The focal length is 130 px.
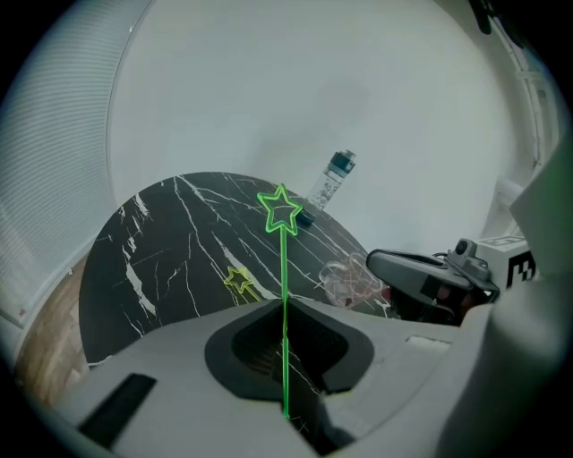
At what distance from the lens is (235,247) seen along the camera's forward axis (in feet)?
0.79

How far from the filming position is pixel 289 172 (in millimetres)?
676

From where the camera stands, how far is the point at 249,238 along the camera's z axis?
275 mm

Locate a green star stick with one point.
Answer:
[280, 209]

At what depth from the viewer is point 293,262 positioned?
0.29 m

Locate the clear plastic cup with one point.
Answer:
[351, 279]

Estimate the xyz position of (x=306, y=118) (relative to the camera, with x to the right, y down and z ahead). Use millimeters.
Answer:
(100, -527, 525)

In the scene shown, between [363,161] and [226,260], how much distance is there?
30.38 inches

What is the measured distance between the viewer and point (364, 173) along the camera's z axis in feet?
2.13

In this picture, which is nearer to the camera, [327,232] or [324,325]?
[324,325]

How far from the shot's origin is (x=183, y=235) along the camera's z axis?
200 millimetres

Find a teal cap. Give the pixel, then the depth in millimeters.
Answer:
[341,162], 343 millimeters

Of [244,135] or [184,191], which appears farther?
[244,135]

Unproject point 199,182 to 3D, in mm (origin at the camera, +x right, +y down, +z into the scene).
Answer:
(-246, -139, 337)

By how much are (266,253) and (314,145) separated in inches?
23.53

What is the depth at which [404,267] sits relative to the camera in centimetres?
9.8

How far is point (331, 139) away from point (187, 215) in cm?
68.3

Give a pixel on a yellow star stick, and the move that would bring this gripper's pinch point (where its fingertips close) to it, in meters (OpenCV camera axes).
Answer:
[238,281], offset (-0.080, 0.025, 0.084)

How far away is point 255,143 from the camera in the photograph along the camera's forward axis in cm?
59.3

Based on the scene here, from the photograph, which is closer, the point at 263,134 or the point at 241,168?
the point at 263,134

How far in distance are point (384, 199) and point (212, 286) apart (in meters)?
0.94
